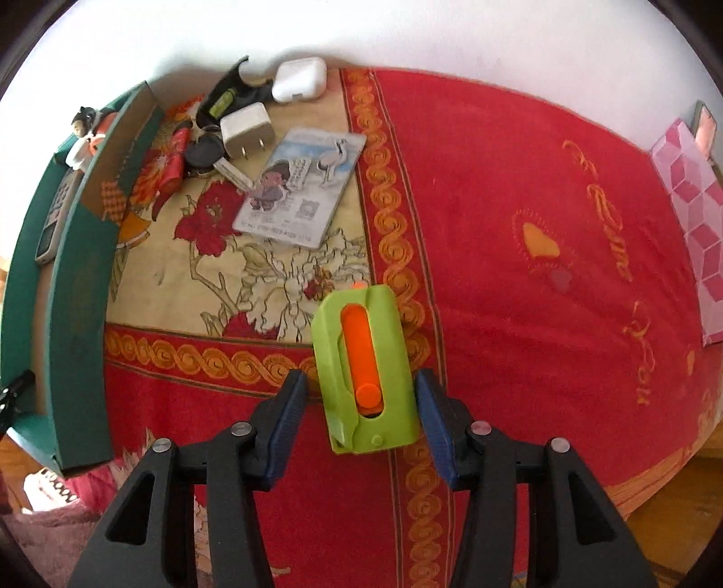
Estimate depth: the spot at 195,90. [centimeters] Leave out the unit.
17.9

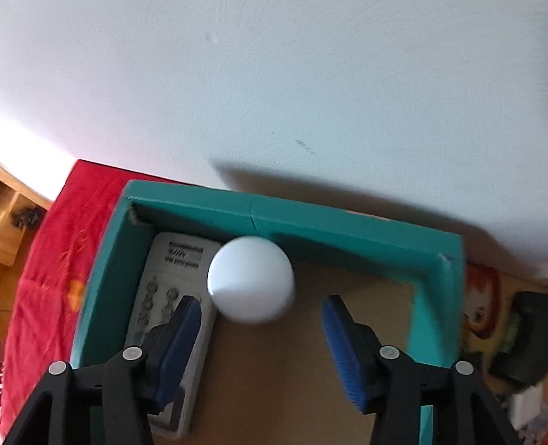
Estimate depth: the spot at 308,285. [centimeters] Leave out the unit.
14.9

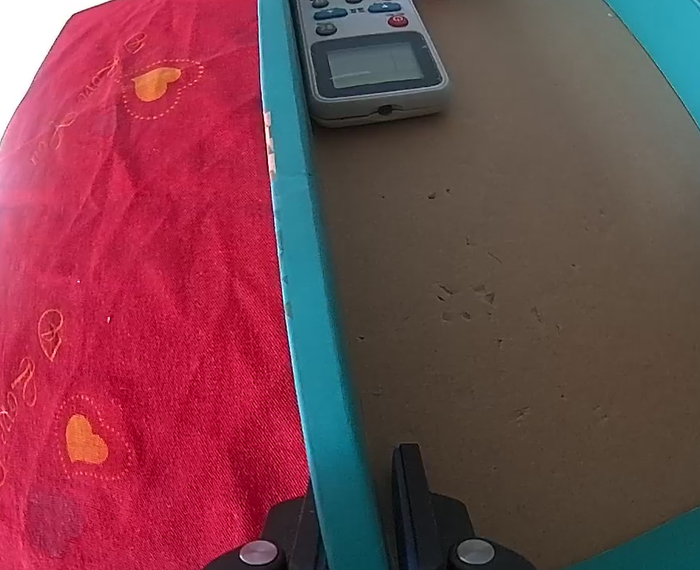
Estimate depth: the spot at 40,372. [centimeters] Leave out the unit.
15.3

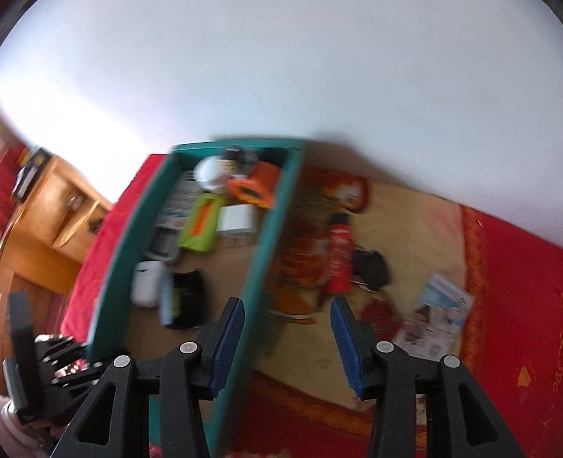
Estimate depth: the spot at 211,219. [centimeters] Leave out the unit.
25.4

